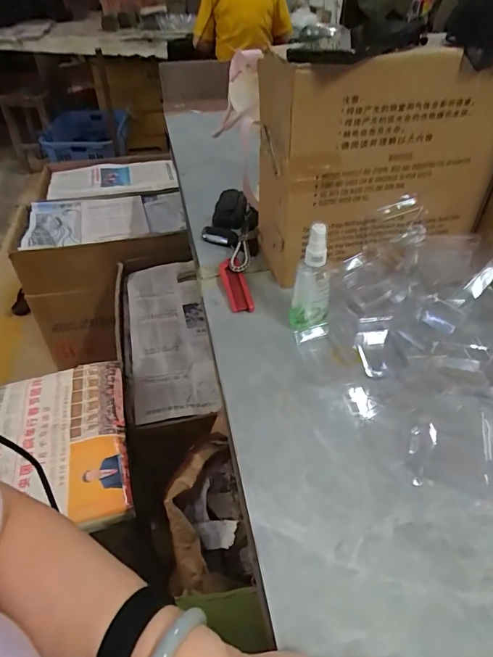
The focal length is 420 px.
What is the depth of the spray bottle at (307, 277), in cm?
48.1
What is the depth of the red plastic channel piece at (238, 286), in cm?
57.7
